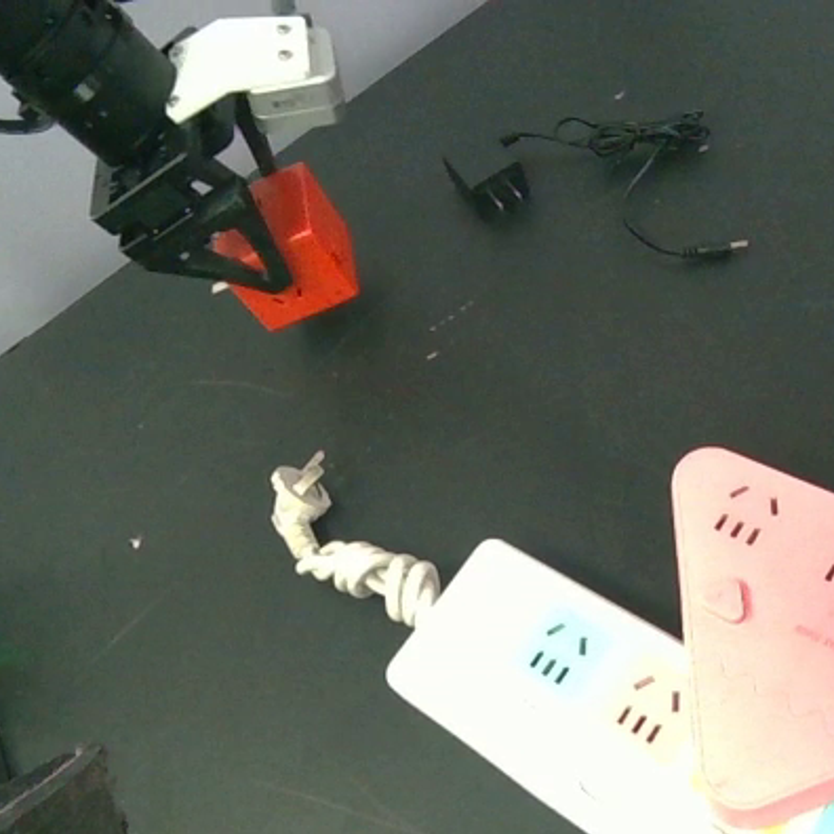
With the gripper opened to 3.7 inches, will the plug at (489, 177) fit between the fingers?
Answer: yes
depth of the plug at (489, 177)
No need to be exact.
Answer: The plug at (489, 177) sits about 49 centimeters away.
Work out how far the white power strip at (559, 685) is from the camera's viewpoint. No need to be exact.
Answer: It's about 32 centimeters away.
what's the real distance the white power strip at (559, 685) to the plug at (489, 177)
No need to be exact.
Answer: The distance is about 32 centimeters.
